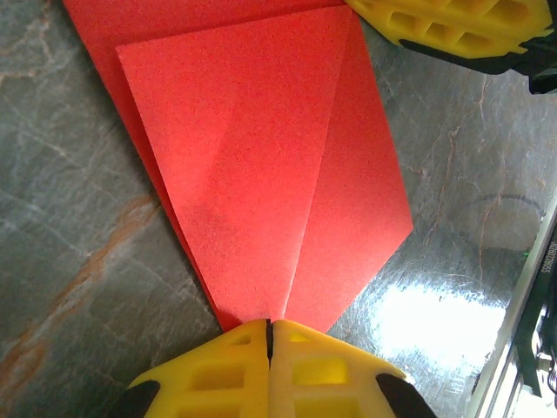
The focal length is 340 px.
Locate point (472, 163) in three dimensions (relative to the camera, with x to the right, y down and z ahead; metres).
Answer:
(0.111, -0.026, 0.191)

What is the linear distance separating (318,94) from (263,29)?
0.026 m

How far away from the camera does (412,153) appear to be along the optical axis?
14.6 centimetres

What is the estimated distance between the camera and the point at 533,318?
26.9 cm

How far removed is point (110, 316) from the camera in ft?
0.226

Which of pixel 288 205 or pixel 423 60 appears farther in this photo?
pixel 423 60

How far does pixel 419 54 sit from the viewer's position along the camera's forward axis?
0.491 feet

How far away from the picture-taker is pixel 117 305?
0.228 ft

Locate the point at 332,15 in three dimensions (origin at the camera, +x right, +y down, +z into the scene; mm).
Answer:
(18, -62, 109)

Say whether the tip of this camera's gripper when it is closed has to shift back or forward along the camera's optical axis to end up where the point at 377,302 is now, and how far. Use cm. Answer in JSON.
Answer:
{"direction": "forward", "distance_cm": 3.8}

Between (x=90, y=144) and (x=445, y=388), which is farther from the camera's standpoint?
(x=445, y=388)

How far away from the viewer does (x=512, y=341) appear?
0.813ft

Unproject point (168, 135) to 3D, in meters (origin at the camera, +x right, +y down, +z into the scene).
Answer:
(-0.023, -0.016, 0.073)

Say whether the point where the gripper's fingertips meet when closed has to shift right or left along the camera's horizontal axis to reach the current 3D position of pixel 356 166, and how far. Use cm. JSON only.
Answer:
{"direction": "right", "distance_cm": 2.7}

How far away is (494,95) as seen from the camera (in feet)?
0.699

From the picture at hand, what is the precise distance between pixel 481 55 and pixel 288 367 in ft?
0.380

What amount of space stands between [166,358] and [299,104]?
0.248 ft

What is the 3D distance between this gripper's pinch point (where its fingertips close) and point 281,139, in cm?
5.4

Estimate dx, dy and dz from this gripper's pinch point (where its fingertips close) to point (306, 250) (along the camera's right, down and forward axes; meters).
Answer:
(0.009, -0.022, 0.010)

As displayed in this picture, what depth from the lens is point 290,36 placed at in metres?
0.097

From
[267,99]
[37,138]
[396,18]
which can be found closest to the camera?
[37,138]

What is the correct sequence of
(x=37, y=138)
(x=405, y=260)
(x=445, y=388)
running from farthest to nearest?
(x=445, y=388), (x=405, y=260), (x=37, y=138)

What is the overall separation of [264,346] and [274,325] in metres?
0.011

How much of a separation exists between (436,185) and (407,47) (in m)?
0.066

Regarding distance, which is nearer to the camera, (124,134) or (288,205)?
(124,134)

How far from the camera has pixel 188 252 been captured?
0.079 metres

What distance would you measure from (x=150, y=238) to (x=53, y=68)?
0.120 ft
